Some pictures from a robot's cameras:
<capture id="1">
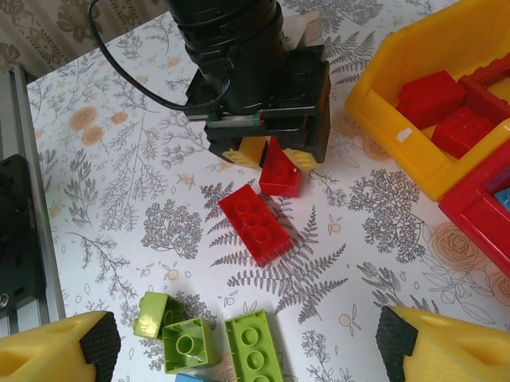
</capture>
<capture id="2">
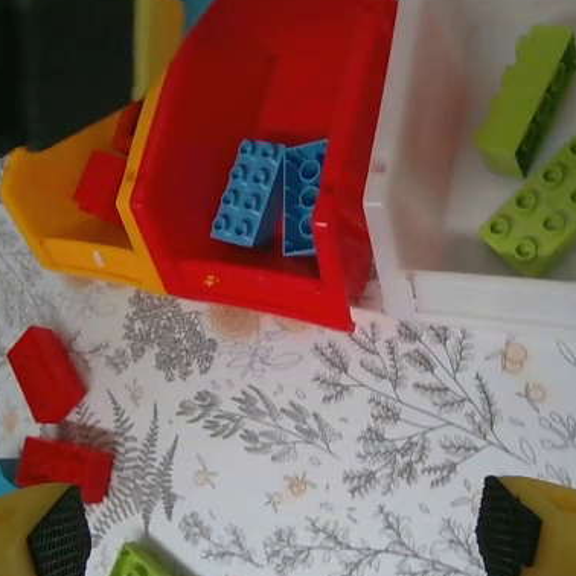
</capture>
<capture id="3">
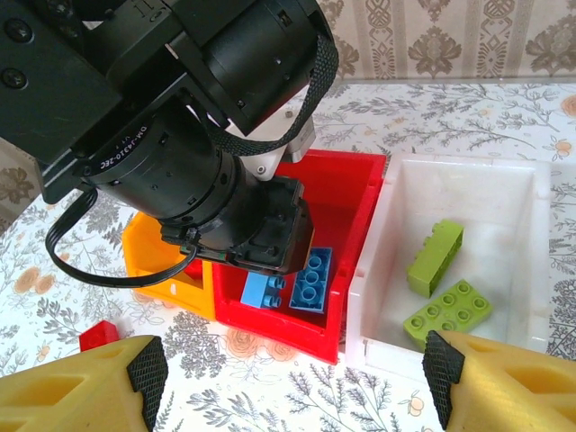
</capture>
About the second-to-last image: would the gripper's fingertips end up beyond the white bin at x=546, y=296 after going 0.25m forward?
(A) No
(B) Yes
B
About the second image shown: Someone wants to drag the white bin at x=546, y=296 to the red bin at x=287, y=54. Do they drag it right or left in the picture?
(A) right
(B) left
B
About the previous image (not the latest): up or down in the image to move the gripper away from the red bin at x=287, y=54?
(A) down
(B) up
A
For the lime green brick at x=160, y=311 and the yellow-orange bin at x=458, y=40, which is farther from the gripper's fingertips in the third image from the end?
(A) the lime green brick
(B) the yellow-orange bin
B
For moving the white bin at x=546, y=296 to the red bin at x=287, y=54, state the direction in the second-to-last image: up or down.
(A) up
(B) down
A
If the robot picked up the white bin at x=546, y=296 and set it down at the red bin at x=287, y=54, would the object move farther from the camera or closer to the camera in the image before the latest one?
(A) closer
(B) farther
B
